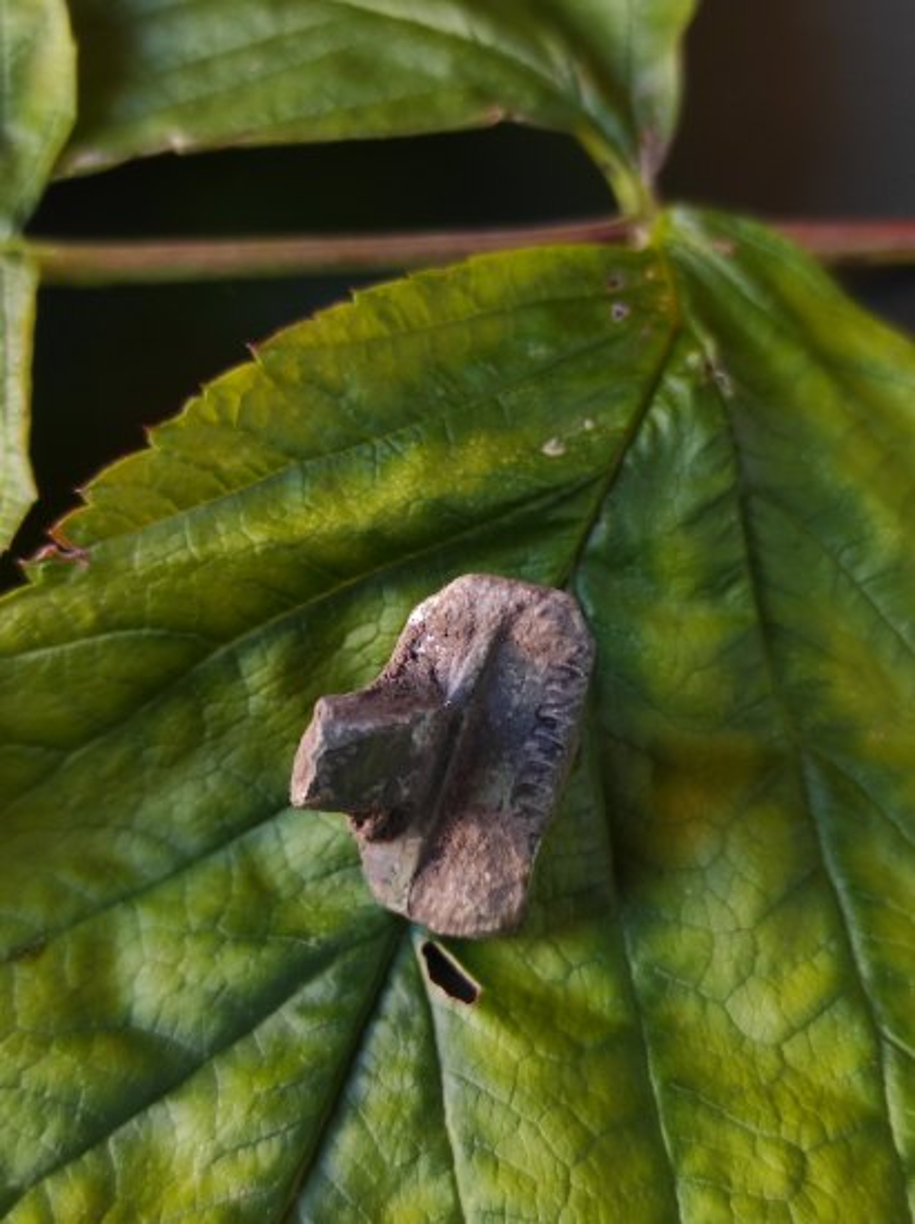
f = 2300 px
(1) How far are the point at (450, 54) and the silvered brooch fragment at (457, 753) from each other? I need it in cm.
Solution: ~6.6 centimetres
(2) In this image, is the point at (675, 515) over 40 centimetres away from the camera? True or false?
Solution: false
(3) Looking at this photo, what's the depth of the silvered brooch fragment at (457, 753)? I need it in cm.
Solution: ~13.8 centimetres
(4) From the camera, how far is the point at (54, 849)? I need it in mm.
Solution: ~148 millimetres
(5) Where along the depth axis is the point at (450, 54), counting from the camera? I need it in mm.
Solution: ~179 millimetres
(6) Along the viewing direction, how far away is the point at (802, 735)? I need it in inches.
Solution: ~6.2 inches
